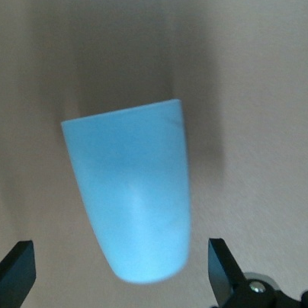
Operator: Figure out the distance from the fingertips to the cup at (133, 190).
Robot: It measures 3.1 cm.
